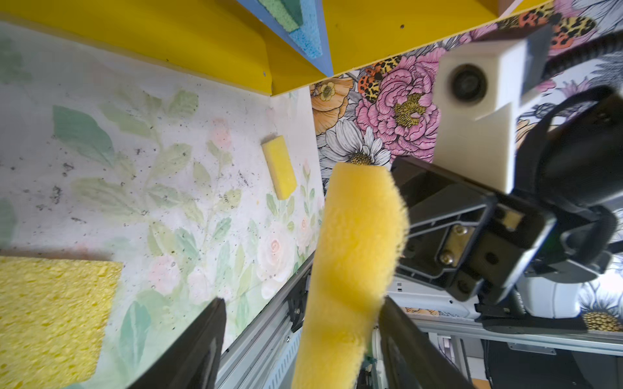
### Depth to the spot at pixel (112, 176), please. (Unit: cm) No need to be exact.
Depth: 20 cm.

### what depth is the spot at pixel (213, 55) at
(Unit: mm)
Roughly 317 mm from the viewpoint.

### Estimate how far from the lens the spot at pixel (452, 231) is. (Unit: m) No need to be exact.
Roughly 0.14 m.

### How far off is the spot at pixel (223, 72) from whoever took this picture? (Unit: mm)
About 332 mm.

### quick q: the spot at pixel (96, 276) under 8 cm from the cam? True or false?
False

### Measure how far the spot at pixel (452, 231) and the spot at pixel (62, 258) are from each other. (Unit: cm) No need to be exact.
That's roughly 28 cm.

